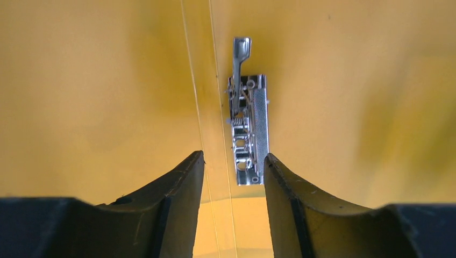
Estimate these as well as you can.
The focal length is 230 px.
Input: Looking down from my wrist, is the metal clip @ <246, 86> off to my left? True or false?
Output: False.
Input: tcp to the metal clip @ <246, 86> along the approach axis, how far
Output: Approximately 0.053 metres.
